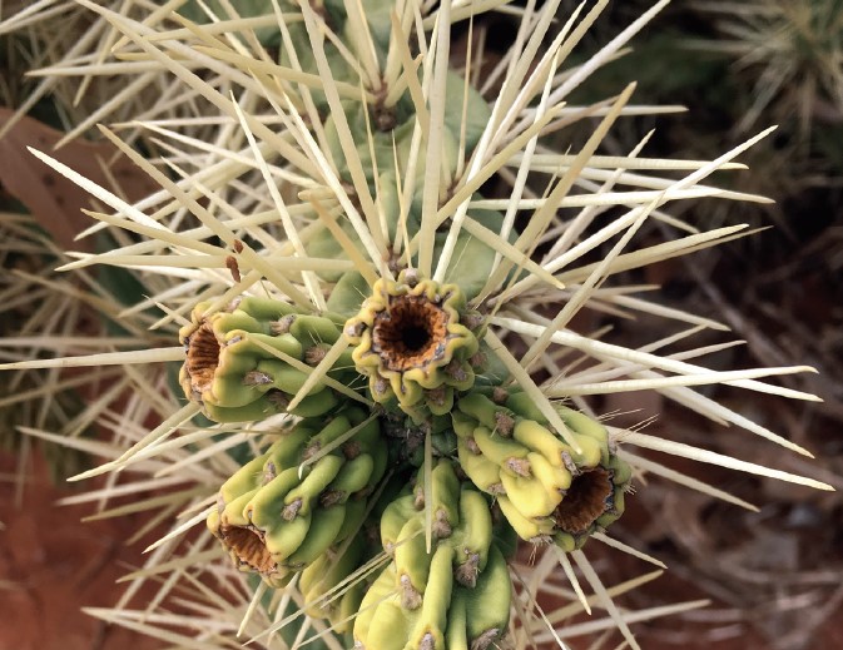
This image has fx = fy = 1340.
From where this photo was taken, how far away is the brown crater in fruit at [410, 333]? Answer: ~8.3 inches
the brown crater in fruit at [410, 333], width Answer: ~0.5 inches
